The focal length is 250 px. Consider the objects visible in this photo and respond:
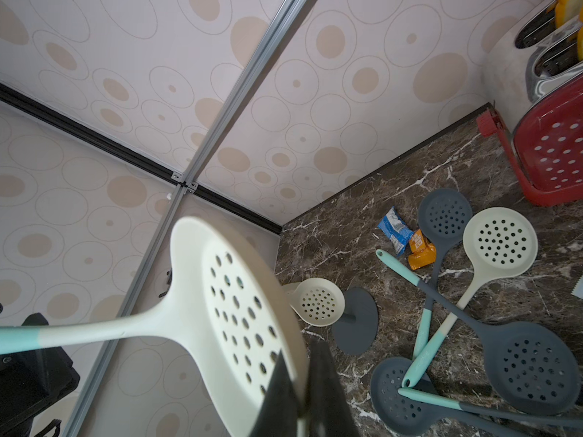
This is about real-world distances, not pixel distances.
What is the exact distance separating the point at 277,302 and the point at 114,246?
83.9 cm

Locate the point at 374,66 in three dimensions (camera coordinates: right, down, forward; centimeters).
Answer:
(18.0, -30.6, 51.6)

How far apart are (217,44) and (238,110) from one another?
150 mm

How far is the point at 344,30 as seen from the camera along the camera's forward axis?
47.3cm

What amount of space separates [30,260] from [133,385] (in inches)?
15.26

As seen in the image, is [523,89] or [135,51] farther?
[135,51]

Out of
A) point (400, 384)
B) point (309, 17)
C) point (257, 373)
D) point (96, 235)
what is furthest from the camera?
point (96, 235)

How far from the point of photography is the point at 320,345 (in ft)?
0.30

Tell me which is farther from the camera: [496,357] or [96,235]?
[96,235]

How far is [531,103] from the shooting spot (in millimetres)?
263

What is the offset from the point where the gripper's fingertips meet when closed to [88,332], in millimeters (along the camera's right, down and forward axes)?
(-138, 19, 72)

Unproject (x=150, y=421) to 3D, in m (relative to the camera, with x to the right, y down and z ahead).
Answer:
(-0.369, 0.499, 0.668)

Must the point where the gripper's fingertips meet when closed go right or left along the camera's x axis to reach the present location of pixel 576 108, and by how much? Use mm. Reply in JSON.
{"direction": "right", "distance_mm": 293}

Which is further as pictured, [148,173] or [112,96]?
[148,173]

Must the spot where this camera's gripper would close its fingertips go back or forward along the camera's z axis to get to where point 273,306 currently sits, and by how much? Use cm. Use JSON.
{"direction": "back", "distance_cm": 1.7}

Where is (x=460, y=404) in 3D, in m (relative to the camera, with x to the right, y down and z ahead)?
(0.245, 0.251, 0.341)

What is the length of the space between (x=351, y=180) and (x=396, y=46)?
15.18 inches

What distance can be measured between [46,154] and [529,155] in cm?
107.3

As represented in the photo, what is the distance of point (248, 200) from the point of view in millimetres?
995

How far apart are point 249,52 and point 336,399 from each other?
60.5cm

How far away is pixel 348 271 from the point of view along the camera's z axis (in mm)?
645

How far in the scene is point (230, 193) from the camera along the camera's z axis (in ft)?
3.19

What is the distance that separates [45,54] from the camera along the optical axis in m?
0.60

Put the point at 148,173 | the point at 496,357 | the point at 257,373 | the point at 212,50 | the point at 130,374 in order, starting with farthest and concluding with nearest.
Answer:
the point at 148,173
the point at 130,374
the point at 212,50
the point at 496,357
the point at 257,373

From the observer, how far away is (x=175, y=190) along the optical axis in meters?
0.89

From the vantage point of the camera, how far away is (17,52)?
24.04 inches

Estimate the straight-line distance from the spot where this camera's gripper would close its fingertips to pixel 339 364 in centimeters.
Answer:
54.5
